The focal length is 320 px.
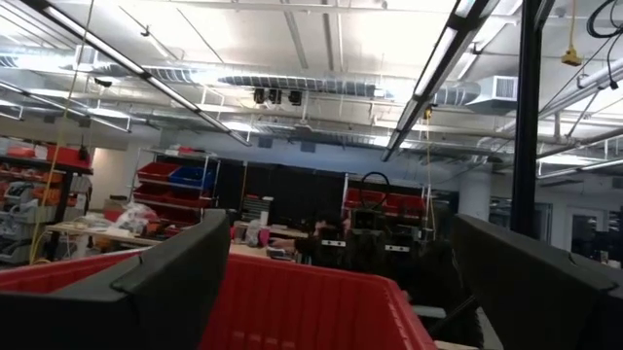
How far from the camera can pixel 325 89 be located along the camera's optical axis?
14.076ft

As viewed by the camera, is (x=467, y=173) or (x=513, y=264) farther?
(x=467, y=173)

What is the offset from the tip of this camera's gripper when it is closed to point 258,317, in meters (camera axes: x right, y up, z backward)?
(-0.112, -0.240, -0.473)

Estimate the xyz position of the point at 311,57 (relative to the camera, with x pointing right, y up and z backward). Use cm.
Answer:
(-3.2, 154.0, -403.3)

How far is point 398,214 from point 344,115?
1885 millimetres

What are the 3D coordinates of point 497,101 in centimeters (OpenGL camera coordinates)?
(212.9, 88.2, -361.5)

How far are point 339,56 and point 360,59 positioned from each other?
0.27 metres

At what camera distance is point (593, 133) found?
4.33 meters

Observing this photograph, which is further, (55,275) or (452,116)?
(452,116)

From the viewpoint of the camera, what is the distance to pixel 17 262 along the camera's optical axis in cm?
236.4

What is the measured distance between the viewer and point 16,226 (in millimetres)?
2387

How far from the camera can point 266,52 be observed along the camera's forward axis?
13.308ft

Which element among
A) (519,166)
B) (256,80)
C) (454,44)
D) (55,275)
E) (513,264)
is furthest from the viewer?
(256,80)

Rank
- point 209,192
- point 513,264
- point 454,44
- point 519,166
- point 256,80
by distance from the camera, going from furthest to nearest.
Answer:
point 209,192 > point 256,80 > point 454,44 > point 519,166 > point 513,264

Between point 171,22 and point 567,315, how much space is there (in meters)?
4.34

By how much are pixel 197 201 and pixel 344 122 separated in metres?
2.70

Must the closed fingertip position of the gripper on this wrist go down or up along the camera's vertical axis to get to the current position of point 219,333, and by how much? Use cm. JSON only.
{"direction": "down", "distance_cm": 27.4}

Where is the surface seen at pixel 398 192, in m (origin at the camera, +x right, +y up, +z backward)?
(1.316, -0.233, -4.879)

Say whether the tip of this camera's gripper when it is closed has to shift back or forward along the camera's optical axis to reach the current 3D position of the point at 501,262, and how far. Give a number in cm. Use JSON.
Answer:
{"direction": "back", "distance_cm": 2.7}

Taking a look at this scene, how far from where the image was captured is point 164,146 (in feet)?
18.16

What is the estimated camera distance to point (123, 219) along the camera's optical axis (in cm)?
261.9

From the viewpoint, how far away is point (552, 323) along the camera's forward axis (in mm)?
68

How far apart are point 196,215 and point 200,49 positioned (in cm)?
238.5

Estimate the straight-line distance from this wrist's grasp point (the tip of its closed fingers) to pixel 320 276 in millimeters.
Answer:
492

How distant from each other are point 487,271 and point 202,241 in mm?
80

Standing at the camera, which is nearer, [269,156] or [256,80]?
[256,80]

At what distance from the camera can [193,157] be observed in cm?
526.6
